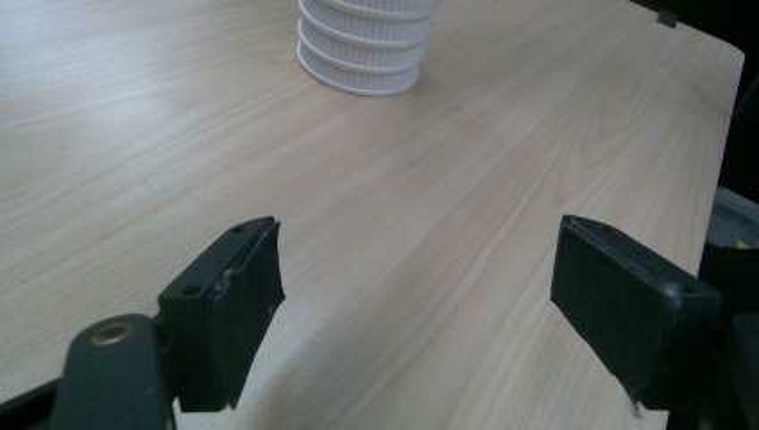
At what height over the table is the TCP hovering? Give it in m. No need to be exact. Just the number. 0.04
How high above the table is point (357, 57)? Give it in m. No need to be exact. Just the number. 0.02
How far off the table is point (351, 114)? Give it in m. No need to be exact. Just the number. 0.00
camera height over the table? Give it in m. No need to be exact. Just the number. 0.13
